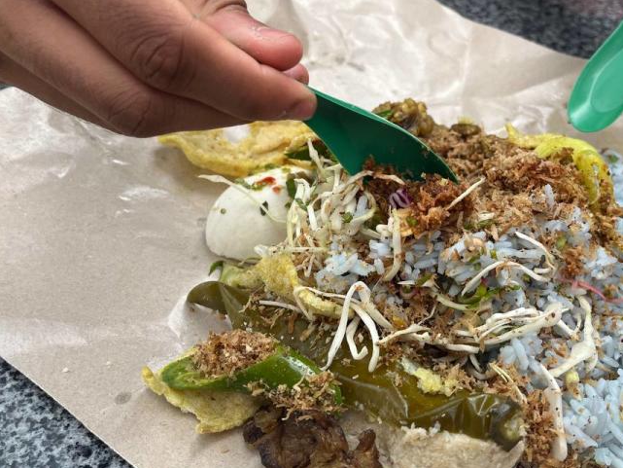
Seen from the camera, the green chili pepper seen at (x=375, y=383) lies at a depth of 30.7 centimeters.
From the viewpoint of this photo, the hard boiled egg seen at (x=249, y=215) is 36.1 centimeters away.
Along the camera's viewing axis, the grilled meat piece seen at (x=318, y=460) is 30.2 centimeters out.
